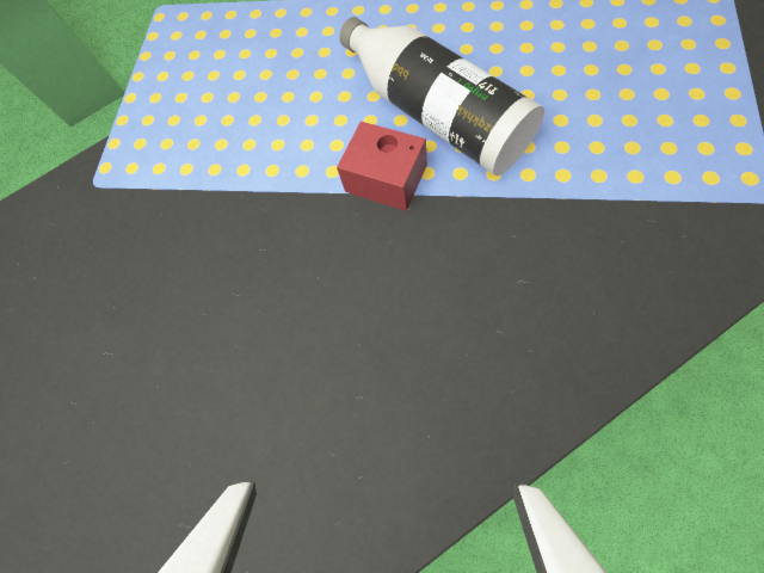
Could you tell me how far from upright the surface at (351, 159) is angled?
~90 degrees
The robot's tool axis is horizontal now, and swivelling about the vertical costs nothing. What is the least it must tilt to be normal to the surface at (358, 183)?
~0 degrees
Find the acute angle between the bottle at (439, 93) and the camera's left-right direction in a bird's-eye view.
~45 degrees
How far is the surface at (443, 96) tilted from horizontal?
~38 degrees
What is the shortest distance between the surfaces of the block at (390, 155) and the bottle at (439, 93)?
~0.018 meters
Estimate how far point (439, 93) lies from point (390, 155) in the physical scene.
~0.068 meters
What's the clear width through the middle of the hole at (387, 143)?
~0.019 meters
